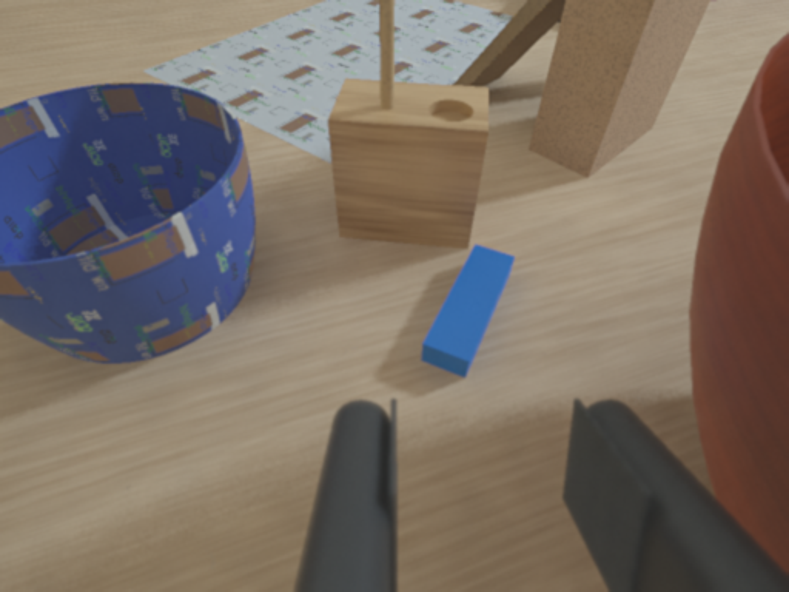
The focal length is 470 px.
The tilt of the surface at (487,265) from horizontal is 0 deg.
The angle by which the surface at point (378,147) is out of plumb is 0 deg.
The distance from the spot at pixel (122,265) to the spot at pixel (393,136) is 11.7 centimetres.
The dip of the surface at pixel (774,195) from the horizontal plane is 86 deg.
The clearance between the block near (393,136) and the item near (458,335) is 0.9 centimetres.
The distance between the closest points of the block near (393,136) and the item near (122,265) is 3.5 centimetres.
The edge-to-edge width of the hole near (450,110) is 2.0 centimetres.
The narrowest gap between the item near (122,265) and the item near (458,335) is 8.3 centimetres.
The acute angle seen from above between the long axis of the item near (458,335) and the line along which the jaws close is 65 deg.
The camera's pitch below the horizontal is 49 deg.
